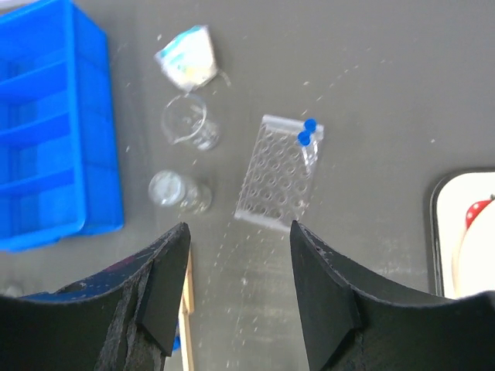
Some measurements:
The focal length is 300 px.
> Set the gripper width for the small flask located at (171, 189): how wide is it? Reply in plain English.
The small flask located at (171, 189) has a width of 38 mm.
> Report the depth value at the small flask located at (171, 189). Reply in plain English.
From the viewpoint of this photo, the small flask located at (171, 189) is 332 mm away.
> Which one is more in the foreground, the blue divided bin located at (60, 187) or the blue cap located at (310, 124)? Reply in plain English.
Looking at the blue divided bin located at (60, 187) and the blue cap located at (310, 124), the camera sits closer to the blue cap.
